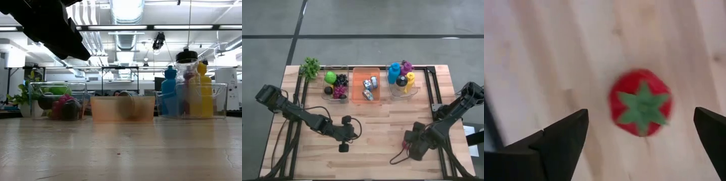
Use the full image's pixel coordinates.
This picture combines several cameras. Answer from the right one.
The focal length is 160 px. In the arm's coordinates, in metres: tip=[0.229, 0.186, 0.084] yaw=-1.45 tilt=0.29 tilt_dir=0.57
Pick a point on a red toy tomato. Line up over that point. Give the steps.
Red toy tomato: pixel (641, 102)
Where the gripper would land: (646, 107)
Gap right in the image ≈ -0.004 m
Gap up in the image ≈ 0.005 m
Image right, in the arm's axes = (cos(yaw), sin(yaw)) = (cos(-1.45), sin(-1.45)) = (0.121, -0.993)
Image up, in the arm's axes = (-sin(yaw), cos(yaw)) = (0.993, 0.121)
Move = gap right × image right + gap up × image up = -0.004 × (0.121, -0.993) + 0.005 × (0.993, 0.121) = (0.004, 0.005) m
Target = tip + move = (0.229, 0.186) + (0.004, 0.005) = (0.233, 0.191) m
Distance to move = √(0.004² + 0.005²) = 0.006 m
Lined up before moving (within 0.02 m)? 0.006 < 0.02, so yes
